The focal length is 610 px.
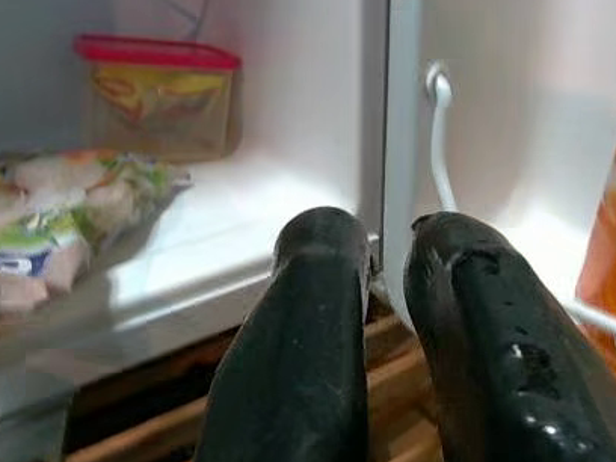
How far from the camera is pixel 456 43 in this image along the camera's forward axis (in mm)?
209

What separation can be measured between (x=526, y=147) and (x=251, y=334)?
18.3 cm

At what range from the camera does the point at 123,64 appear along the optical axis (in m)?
0.396

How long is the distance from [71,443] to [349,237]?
0.220 m

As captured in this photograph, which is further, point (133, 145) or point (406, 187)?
point (133, 145)

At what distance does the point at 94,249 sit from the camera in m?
0.306

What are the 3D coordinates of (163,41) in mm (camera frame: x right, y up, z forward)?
(-99, 130, 414)

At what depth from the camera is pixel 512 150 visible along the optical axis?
0.733ft

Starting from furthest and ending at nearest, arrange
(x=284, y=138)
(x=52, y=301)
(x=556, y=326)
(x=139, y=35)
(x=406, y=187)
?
(x=139, y=35)
(x=284, y=138)
(x=52, y=301)
(x=406, y=187)
(x=556, y=326)

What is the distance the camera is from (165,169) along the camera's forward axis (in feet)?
1.240

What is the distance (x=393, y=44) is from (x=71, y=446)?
20.4 centimetres

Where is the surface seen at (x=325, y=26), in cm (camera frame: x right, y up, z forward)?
(0.8, 9.9, 28.6)

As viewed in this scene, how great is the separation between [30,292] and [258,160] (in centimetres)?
14.8

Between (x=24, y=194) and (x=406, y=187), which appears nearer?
(x=406, y=187)

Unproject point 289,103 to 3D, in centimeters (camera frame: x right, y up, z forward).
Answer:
(-1.1, 7.0, 33.0)

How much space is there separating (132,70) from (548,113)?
27.8cm

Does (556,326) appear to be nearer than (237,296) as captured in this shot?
Yes

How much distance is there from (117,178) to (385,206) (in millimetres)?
191

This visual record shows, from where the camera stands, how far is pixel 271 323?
0.068 meters

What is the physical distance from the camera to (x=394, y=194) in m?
0.215

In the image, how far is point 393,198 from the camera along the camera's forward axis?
0.216 metres

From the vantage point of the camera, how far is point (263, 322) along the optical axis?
0.226ft

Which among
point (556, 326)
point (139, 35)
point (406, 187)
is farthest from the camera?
point (139, 35)
